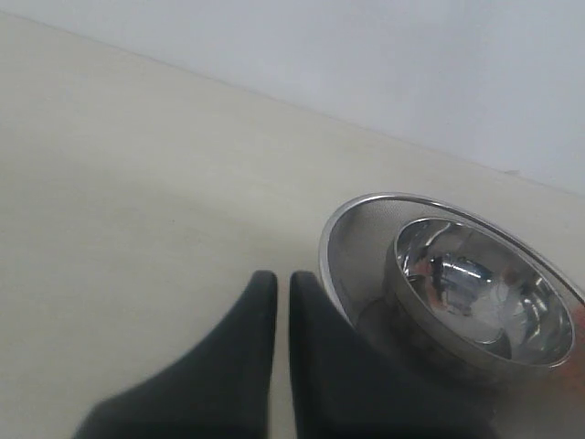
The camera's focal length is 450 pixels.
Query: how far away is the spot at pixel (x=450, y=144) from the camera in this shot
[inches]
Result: 26.8in
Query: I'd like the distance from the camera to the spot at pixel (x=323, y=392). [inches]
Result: 2.5in
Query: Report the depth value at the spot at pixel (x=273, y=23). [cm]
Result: 60.8cm
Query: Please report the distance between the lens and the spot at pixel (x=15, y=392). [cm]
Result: 23.9cm
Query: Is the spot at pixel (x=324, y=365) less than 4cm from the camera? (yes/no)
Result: no
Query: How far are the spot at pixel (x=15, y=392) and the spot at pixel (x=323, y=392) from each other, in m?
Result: 0.244m
